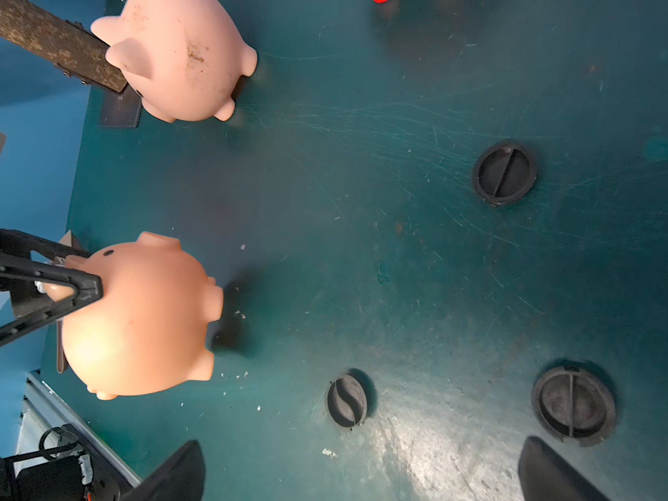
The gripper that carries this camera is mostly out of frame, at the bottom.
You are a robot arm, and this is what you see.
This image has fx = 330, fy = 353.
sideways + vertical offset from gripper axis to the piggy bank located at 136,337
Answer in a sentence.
Shift 0.16 metres left and 0.06 metres down.
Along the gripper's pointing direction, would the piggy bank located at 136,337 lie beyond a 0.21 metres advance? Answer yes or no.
no
